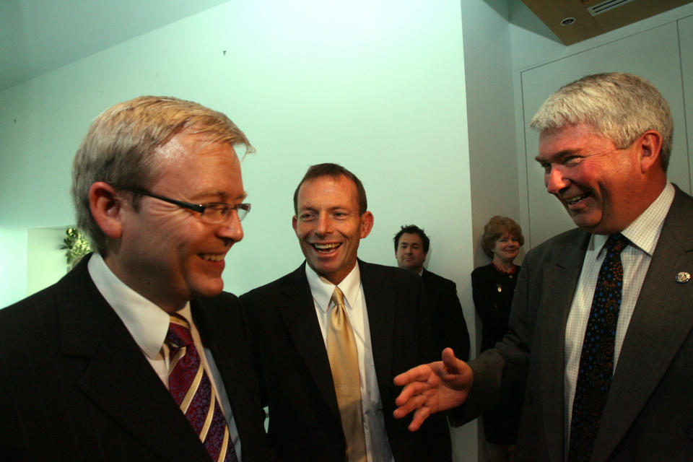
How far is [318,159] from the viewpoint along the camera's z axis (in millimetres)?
3775

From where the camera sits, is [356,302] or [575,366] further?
[356,302]

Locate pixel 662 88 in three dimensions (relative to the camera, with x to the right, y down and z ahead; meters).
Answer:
(2.34, -1.06, 3.09)

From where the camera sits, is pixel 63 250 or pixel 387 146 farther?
pixel 63 250

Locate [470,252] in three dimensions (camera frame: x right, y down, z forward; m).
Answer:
(0.90, 0.15, 3.02)

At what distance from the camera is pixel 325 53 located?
376 cm

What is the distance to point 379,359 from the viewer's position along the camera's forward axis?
66.2 inches

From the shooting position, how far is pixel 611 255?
4.43ft

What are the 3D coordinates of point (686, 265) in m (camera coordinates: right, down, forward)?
(0.96, 0.10, 1.17)

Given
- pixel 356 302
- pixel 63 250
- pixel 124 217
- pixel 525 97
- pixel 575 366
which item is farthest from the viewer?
pixel 63 250

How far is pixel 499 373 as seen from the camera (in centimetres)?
155

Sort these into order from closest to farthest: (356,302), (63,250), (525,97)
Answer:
(356,302)
(525,97)
(63,250)

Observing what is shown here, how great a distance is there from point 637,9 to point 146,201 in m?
3.61

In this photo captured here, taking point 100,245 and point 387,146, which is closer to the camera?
point 100,245

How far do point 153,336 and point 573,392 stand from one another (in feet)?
4.13

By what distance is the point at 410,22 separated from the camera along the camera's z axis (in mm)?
3307

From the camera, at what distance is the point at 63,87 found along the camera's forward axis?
5.61 metres

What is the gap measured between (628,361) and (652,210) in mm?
472

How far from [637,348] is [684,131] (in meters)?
2.69

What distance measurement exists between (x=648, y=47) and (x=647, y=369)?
307cm

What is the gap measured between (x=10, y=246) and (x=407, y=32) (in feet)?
19.3

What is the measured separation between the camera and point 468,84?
3.08m

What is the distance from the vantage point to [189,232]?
1007 mm
